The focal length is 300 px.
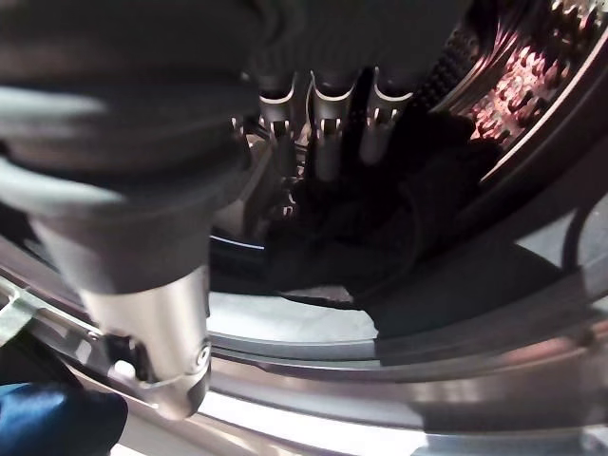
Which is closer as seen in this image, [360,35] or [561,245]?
[360,35]

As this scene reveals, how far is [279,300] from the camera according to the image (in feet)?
0.679

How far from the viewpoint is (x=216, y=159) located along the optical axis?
0.065m

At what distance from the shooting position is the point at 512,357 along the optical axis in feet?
0.396

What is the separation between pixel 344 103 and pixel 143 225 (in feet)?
0.341

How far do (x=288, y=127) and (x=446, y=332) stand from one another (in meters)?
0.119

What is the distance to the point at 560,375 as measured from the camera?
11.7 centimetres

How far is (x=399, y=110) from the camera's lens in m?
0.124

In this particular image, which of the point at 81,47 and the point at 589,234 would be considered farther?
the point at 589,234

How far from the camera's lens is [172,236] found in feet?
0.216

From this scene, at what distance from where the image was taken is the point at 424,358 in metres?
0.139

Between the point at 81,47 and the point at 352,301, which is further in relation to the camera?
the point at 352,301

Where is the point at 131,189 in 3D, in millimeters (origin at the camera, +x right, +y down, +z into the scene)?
(-29, -10, 55)

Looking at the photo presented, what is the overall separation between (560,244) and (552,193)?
0.083 ft

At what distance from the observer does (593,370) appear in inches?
4.34

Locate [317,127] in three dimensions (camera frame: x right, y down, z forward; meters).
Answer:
(0.014, -0.057, 0.149)

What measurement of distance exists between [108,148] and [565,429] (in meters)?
0.195
